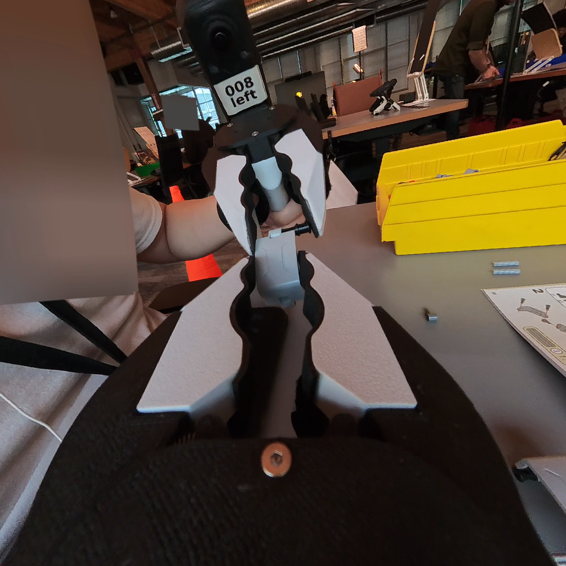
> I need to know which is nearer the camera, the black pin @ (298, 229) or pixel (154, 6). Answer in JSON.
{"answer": "black pin @ (298, 229)"}
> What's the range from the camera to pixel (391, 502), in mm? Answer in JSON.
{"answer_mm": 45}
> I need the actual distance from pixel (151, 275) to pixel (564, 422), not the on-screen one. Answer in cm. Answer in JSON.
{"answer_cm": 253.1}
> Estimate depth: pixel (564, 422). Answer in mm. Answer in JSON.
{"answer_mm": 164}
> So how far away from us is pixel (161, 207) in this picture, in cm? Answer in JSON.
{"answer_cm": 41.0}
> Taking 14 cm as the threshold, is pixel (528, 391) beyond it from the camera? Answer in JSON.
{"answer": true}
